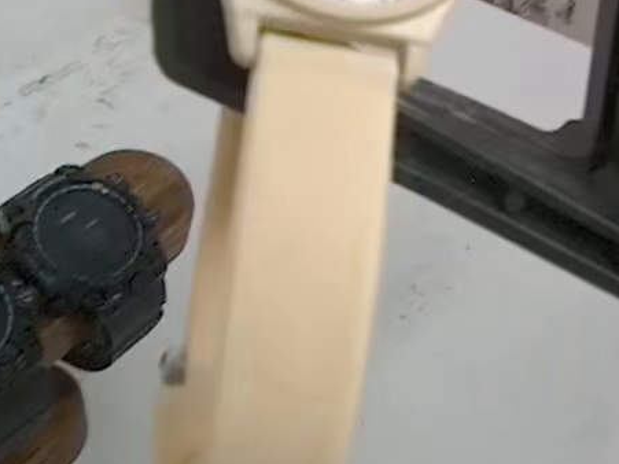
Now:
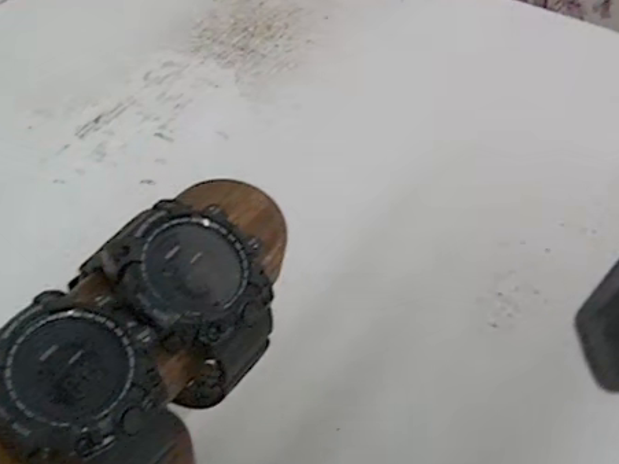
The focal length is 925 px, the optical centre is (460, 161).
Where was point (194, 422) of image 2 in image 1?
[88, 385]
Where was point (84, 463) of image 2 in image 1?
out of view
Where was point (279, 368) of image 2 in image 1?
[184, 339]
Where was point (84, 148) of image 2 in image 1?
[25, 107]
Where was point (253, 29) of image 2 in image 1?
hidden
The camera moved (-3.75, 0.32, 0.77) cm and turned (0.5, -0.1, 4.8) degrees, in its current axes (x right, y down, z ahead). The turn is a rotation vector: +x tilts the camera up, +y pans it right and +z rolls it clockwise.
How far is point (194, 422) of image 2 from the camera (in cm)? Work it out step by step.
Match in image 1: (88, 385)
Lens distortion: small, but non-square pixels can throw off triangulation
Depth ≈ 39.6 cm
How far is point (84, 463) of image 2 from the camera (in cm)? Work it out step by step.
Match in image 1: out of view, so can't triangulate
Depth ≈ 28.0 cm
